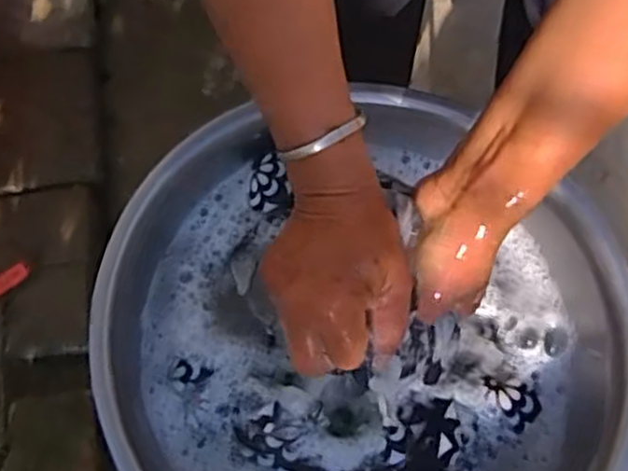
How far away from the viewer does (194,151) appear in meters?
0.533

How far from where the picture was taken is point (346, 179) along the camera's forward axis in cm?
42.8

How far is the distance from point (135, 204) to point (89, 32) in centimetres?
72.5

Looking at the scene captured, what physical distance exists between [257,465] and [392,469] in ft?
0.304

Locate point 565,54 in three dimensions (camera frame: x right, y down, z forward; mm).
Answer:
(124, -92, 374)

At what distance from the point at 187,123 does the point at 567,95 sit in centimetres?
82.9

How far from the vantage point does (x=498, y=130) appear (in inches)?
16.27

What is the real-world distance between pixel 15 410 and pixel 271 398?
0.538 metres

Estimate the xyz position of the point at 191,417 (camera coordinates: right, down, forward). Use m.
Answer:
(-0.088, 0.127, 0.513)

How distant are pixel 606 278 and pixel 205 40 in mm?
823

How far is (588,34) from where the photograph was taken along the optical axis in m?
0.362

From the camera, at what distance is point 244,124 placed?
1.773 ft

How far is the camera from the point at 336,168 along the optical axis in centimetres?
43.0

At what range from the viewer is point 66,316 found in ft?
3.183

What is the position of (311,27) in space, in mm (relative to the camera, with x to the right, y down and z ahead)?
(-3, -112, 385)

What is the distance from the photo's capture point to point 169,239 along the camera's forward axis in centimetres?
55.9

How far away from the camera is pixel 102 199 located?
3.426ft

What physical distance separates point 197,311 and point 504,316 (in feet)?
0.758
